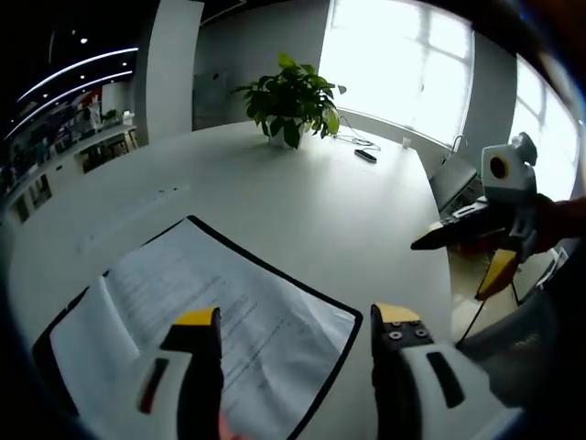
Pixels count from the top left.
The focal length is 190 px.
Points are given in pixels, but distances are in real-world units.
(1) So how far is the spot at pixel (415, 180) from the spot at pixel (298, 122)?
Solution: About 50.2 cm.
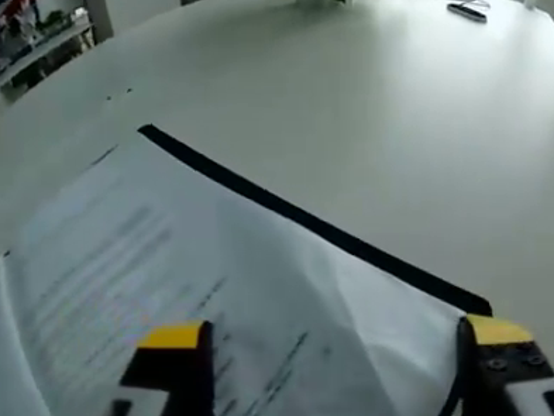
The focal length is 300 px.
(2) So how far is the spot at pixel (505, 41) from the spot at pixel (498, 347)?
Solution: About 57.8 cm.
